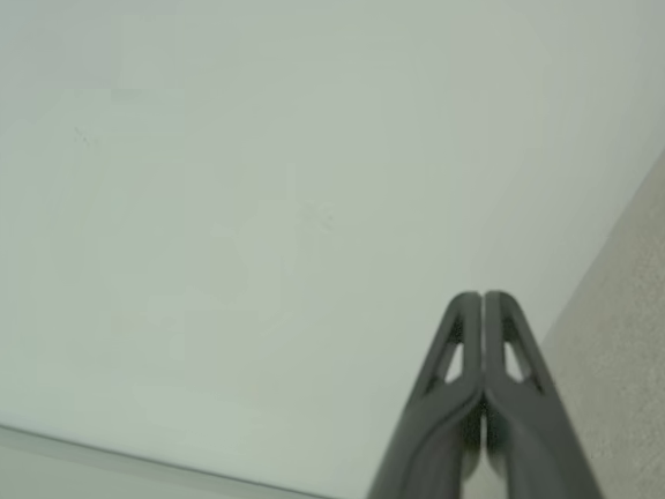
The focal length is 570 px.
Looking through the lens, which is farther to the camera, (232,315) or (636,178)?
(232,315)

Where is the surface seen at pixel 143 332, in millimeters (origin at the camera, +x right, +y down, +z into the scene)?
(-272, 123, 921)

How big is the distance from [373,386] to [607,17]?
61.2cm

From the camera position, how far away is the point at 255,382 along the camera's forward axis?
0.941 metres

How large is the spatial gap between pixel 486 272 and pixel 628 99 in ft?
0.889

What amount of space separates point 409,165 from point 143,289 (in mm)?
447

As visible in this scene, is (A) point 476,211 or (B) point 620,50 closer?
(B) point 620,50

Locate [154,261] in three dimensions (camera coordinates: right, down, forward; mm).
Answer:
(-235, 17, 847)

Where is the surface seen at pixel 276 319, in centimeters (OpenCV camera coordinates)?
(-7.7, 10.0, 84.9)

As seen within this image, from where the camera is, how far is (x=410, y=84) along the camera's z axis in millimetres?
594

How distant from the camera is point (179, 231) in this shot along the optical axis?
2.640ft

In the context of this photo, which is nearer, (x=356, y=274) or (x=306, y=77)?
(x=306, y=77)

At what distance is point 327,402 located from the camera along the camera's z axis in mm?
931

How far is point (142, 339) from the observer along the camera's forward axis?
925 mm

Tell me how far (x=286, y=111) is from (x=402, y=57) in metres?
0.147

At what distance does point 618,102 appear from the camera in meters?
0.536

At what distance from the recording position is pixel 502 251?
0.675 meters

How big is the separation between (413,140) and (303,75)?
133 mm

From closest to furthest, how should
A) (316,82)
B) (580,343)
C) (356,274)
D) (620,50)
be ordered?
(580,343)
(620,50)
(316,82)
(356,274)

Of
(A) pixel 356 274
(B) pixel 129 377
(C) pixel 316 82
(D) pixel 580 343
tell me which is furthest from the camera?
(B) pixel 129 377

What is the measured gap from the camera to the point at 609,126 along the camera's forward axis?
552 millimetres

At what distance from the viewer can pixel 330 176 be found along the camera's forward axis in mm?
688

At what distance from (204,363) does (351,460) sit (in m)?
0.307
